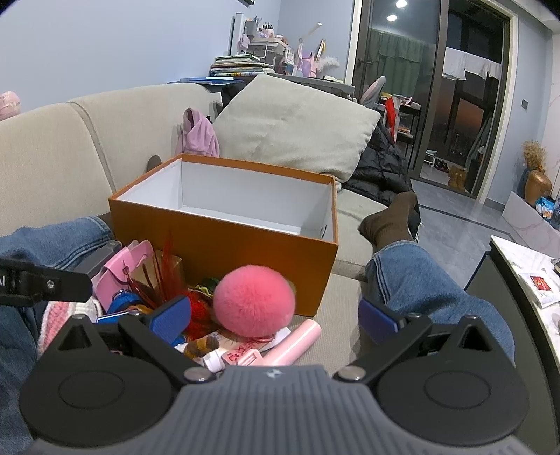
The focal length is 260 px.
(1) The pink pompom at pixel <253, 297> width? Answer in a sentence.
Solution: It's about 87mm across.
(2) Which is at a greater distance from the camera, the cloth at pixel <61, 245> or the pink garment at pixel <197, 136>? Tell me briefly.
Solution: The pink garment, I'd say.
